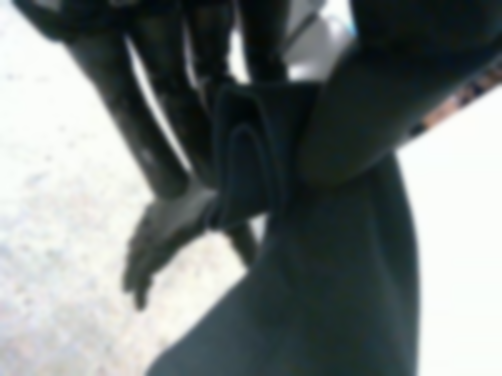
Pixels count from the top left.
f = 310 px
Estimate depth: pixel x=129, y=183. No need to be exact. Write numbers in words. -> Eighty-eight centimetres
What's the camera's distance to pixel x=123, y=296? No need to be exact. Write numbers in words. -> Seventy-two centimetres
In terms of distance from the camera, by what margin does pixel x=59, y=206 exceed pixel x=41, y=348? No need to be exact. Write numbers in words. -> Fifteen centimetres
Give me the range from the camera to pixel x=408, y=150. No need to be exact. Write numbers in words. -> Sixty-five centimetres
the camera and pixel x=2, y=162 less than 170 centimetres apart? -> Yes
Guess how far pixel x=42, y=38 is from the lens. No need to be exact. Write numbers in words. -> Ninety-five centimetres
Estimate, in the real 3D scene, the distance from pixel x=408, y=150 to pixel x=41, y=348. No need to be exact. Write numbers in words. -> Eighty-four centimetres
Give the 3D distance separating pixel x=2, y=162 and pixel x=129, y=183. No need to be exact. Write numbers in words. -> Twenty-nine centimetres
